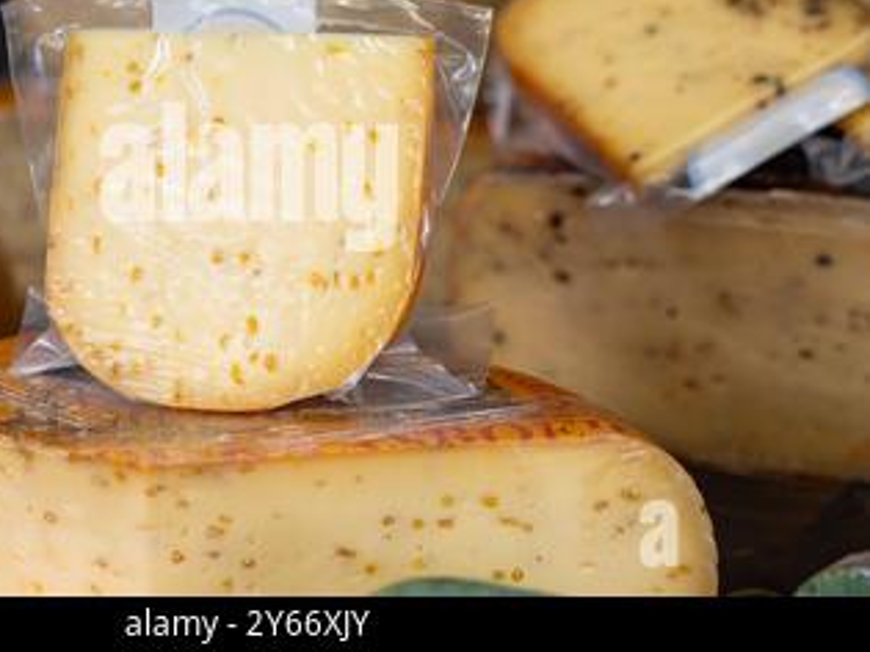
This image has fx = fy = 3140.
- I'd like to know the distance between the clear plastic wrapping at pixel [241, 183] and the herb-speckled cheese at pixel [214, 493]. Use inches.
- 3.4 in
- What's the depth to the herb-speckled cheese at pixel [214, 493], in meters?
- 0.862 m
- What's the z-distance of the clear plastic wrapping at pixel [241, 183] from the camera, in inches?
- 34.4 in
